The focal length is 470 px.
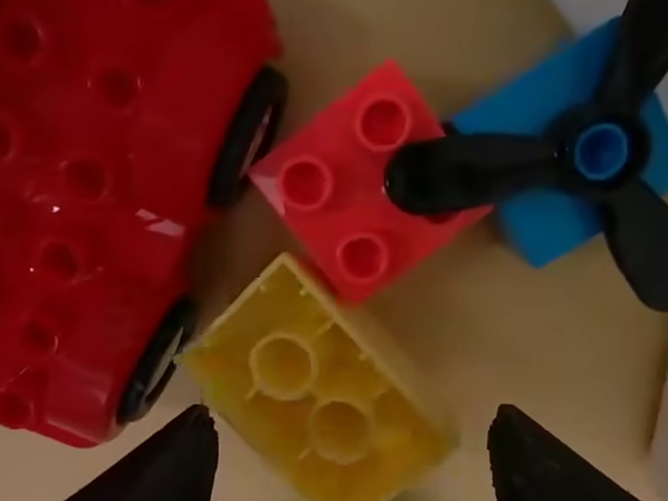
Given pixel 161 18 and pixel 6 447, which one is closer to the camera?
pixel 161 18

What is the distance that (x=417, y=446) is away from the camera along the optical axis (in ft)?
0.280

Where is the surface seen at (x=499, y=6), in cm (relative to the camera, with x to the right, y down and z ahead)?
(3.4, -5.0, 9.5)

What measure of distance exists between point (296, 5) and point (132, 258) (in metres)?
0.060

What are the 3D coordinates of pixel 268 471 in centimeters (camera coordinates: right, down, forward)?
(-1.7, 5.8, 12.1)

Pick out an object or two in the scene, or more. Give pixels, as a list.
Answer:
- toy blocks (319, 408)

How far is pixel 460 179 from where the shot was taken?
0.077 m

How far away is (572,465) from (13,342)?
0.098 m

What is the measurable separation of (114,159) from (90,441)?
2.12 inches

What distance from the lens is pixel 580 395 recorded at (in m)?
0.114

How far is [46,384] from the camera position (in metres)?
0.088

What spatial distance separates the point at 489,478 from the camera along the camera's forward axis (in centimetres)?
12.0

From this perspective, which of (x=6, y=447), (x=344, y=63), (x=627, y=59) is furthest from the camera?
(x=6, y=447)

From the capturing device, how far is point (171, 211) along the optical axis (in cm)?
8.4

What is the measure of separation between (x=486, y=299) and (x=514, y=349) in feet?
0.050

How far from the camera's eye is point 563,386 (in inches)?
4.48

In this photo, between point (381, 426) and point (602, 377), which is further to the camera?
point (602, 377)

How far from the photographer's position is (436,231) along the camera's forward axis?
0.266ft
